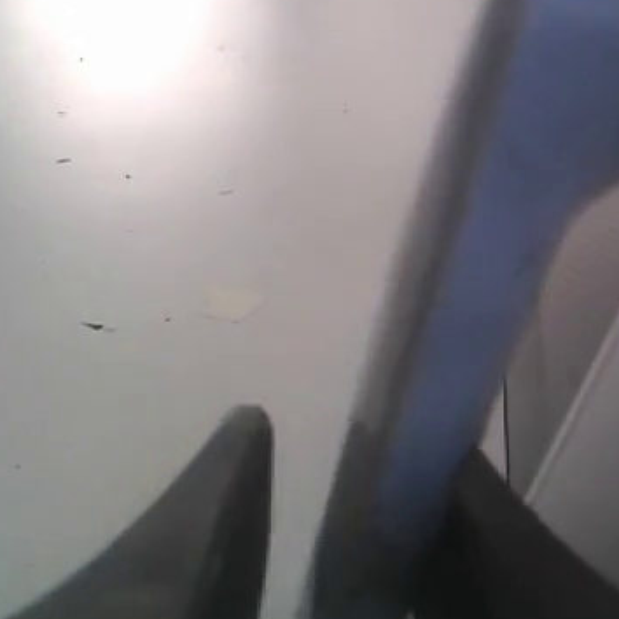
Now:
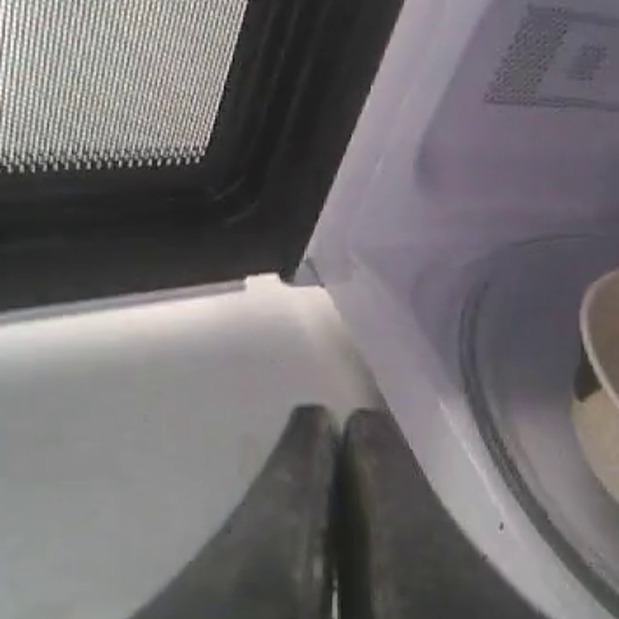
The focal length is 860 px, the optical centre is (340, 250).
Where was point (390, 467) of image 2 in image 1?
on the gripper
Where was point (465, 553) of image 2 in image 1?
on the gripper
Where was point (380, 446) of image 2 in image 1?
on the gripper
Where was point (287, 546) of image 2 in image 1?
on the gripper
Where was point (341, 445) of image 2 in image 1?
on the gripper
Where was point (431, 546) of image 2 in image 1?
on the gripper
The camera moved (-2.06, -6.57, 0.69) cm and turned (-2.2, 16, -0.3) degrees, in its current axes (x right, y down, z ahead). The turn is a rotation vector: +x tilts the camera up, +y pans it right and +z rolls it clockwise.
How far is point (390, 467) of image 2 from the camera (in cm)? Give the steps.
In image 1: it moves with the camera, so can't triangulate
Depth ≈ 9.8 cm
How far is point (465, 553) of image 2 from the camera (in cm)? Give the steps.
In image 1: it moves with the camera, so can't triangulate
Depth ≈ 8.2 cm
